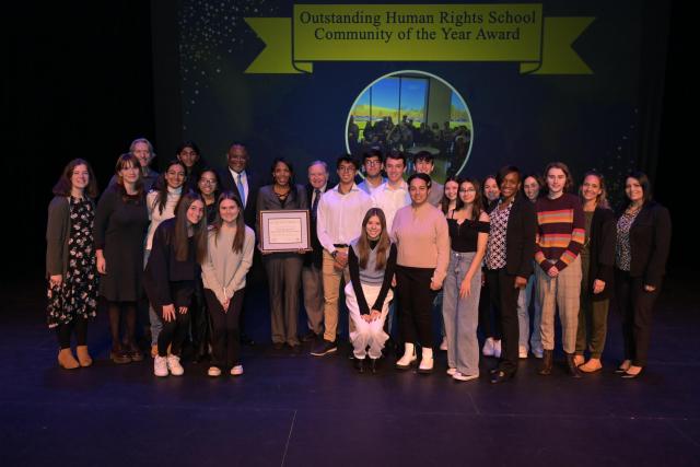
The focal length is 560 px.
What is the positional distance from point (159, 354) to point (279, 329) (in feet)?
3.60

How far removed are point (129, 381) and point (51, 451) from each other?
104 cm

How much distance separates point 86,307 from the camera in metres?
4.40

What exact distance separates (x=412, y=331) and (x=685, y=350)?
2.51 m

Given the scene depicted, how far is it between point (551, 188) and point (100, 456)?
3428mm

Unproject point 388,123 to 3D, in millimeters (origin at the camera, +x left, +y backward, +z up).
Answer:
(-514, -7465, 1462)

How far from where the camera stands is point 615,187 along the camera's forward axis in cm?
741

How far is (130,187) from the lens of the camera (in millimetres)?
4379

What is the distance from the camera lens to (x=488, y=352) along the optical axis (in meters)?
4.79

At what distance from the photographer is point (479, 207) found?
13.5 feet

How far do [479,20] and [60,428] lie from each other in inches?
249

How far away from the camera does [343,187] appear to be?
189 inches

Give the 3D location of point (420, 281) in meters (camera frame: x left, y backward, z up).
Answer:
(-0.54, -4.30, -0.37)

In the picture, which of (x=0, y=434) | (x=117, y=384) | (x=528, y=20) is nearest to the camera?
(x=0, y=434)

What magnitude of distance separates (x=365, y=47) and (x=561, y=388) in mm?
4913

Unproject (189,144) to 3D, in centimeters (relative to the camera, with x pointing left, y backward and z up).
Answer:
(145, -511, 80)

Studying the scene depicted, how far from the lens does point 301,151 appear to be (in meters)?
7.47

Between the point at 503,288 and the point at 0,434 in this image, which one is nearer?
the point at 0,434

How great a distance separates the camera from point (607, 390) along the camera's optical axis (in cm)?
405

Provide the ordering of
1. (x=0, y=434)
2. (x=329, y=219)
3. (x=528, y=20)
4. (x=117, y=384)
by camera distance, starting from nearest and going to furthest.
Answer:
1. (x=0, y=434)
2. (x=117, y=384)
3. (x=329, y=219)
4. (x=528, y=20)

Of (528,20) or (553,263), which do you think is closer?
(553,263)

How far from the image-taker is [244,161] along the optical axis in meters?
5.34

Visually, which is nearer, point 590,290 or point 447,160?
point 590,290
